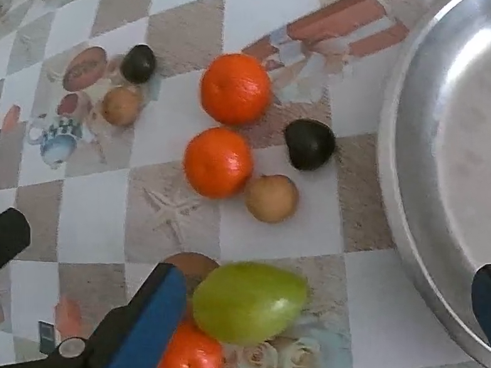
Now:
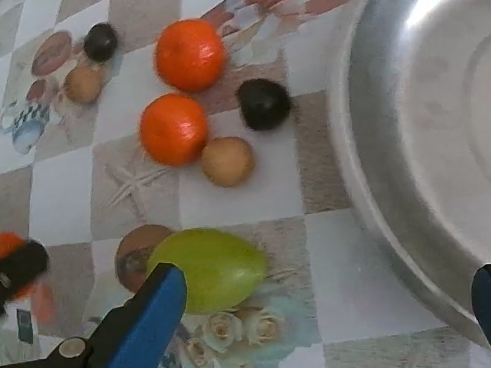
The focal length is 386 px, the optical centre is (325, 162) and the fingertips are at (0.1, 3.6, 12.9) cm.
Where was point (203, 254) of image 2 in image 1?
[241, 285]
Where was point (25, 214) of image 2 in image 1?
[53, 228]
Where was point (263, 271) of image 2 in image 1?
[301, 303]
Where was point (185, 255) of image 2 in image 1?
[223, 284]
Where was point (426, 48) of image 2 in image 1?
[465, 98]
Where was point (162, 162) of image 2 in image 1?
[205, 193]
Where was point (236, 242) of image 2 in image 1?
[275, 275]
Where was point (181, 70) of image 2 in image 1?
[229, 106]
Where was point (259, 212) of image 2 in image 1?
[300, 248]
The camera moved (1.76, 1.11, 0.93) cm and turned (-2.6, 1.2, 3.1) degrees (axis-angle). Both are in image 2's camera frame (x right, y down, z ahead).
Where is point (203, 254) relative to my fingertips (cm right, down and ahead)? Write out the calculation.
Match in image 1: (241, 285)
Lens distortion: too large to triangulate
Estimated depth: about 15.3 cm
Right of the camera: about -5.1 cm
Down from the camera: about 3.8 cm
From the fingertips = (right, down, depth) - fingertips = (-5.1, 3.8, 15.3) - (0.1, 3.6, 12.9) = (-5.2, 0.2, 2.4) cm
If I closed now, would that point be between the fingertips? no
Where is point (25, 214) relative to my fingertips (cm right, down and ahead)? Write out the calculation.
Match in image 1: (53, 228)
Lens distortion: too large to triangulate
Estimated depth: about 21.5 cm
Right of the camera: about -21.8 cm
Down from the camera: about 3.7 cm
From the fingertips = (right, down, depth) - fingertips = (-21.8, 3.7, 21.5) - (0.1, 3.6, 12.9) = (-21.9, 0.1, 8.6) cm
If I closed now, would that point be between the fingertips? no
